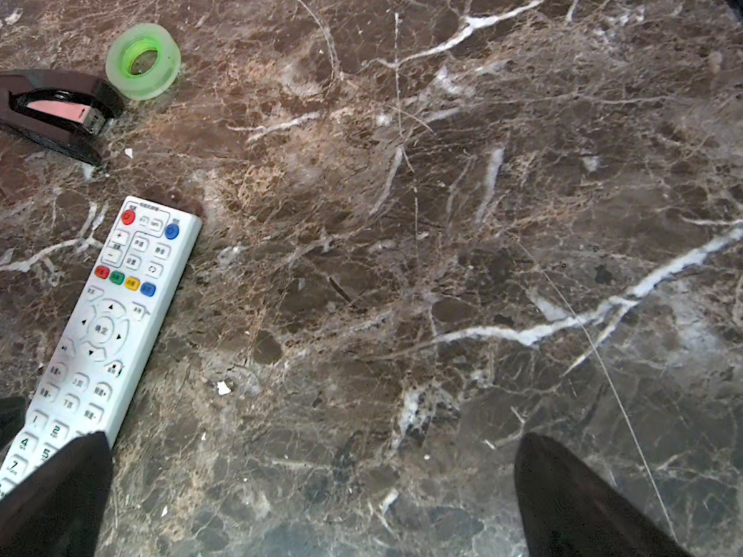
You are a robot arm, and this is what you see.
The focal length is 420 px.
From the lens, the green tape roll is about twenty-nine centimetres away.
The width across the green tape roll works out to five centimetres.
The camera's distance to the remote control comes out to twenty-three centimetres.
